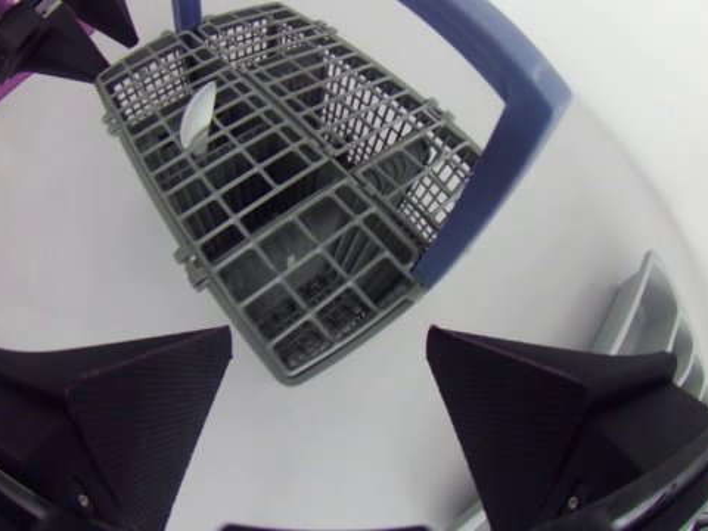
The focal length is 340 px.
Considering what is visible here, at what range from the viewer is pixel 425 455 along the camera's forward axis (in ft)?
0.705

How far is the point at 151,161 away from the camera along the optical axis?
133 mm

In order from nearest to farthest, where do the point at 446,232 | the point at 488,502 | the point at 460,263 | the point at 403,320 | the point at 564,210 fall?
1. the point at 488,502
2. the point at 446,232
3. the point at 403,320
4. the point at 460,263
5. the point at 564,210

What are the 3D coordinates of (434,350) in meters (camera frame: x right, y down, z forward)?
(0.025, 0.026, 0.100)

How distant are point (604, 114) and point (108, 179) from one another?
0.714 m

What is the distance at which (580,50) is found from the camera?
14.84 inches

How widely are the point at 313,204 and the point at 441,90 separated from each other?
31.7cm

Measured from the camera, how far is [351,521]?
188 millimetres

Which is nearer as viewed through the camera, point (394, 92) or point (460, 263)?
point (394, 92)

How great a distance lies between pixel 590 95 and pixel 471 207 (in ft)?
1.814

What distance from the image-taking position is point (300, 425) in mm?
208

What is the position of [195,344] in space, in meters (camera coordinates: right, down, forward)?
(-0.040, 0.021, 0.077)

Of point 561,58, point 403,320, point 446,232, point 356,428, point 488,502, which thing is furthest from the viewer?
point 561,58

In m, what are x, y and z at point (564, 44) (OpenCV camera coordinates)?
(0.366, -0.363, 0.392)

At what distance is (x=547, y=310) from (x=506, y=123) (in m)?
0.253

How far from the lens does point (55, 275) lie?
7.95 inches

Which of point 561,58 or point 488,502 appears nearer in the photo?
point 488,502

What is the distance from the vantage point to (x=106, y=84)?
0.449ft

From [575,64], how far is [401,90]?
0.491 meters

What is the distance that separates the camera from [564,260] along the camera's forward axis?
0.302m

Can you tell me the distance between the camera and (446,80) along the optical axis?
0.371m

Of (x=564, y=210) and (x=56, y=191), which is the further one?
(x=564, y=210)

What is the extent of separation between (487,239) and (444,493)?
0.219 meters
